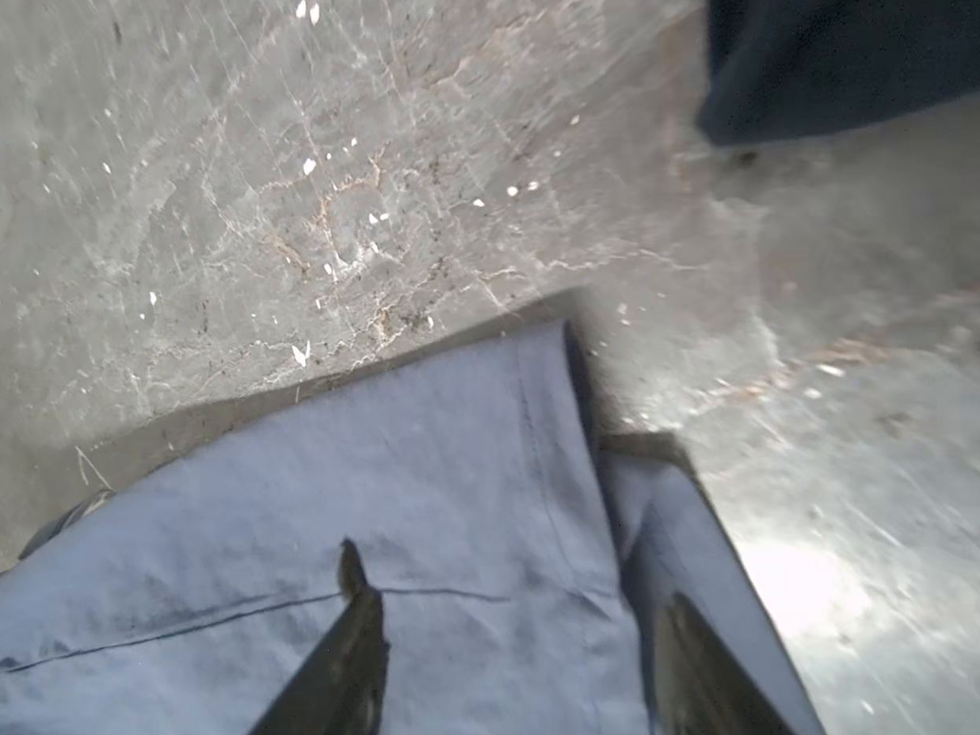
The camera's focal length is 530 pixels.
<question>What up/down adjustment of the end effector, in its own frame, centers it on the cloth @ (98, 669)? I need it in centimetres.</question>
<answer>down by 17 centimetres</answer>
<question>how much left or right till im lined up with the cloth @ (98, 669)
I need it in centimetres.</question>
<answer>left by 20 centimetres</answer>
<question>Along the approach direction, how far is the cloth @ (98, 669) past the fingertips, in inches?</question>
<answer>around 4 inches</answer>
